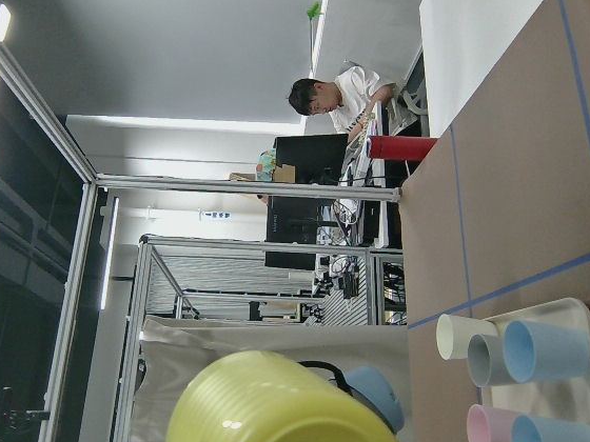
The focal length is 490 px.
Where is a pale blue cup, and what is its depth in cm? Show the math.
Location: (542, 352)
Edge pixels: (547, 324), (547, 380)
Size in the image = 380 − 324 = 56 px
Physical size ≈ 6.6 cm
Distance = focal length × physical size ÷ size in the image = 490 × 6.6 ÷ 56 = 57.8 cm
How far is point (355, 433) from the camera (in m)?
0.137
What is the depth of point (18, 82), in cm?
99.4
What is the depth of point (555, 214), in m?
0.687
